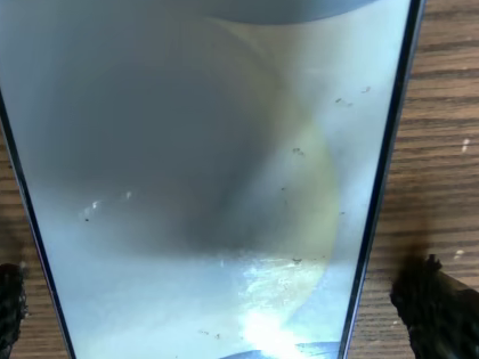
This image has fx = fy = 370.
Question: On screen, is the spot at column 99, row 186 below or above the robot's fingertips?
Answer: Above

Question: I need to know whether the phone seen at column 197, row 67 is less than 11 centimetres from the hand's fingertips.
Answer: Yes

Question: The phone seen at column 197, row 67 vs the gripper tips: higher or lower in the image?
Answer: Higher

